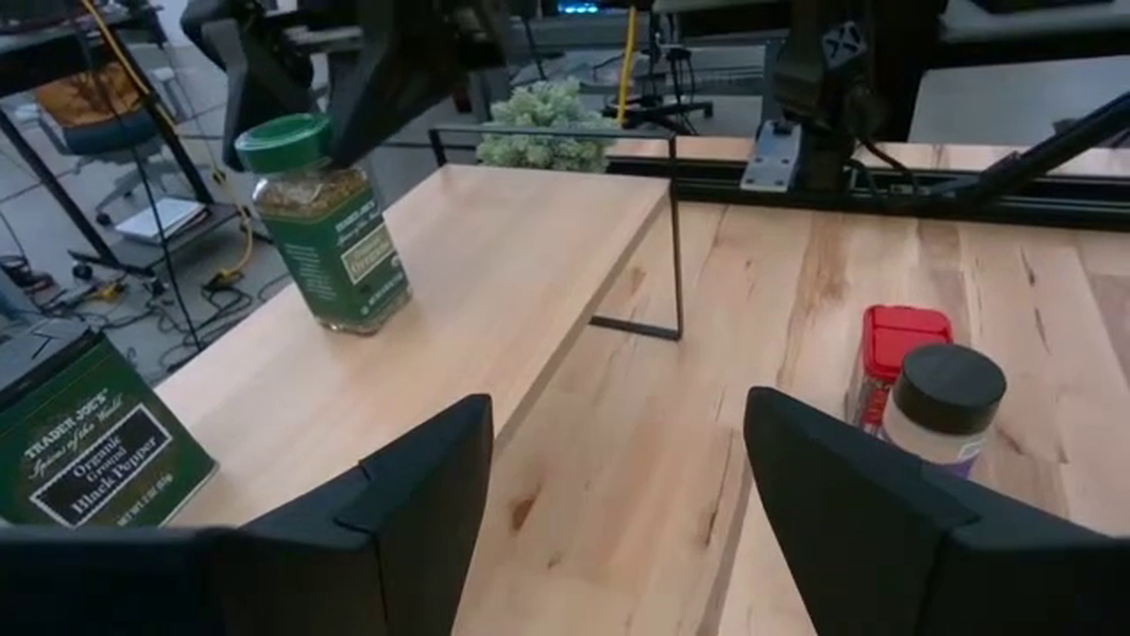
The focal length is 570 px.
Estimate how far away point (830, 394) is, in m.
0.419
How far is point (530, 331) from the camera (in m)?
0.292
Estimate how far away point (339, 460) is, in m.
0.243
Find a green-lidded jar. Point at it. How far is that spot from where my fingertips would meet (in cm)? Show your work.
Where the fingertips would meet: at (622, 423), depth ≈ 11.0 cm
Green-lidded jar: at (315, 204), depth ≈ 26.1 cm
Forward = object depth - fingertip depth = 26.1 - 11.0 = 15.1 cm
Right of the fingertips ≈ -12.7 cm
Down from the fingertips ≈ -7.4 cm
Total distance = √(forward² + right² + down²) = √(15.1² + (-12.7)² + (-7.4)²) = 21.1 cm
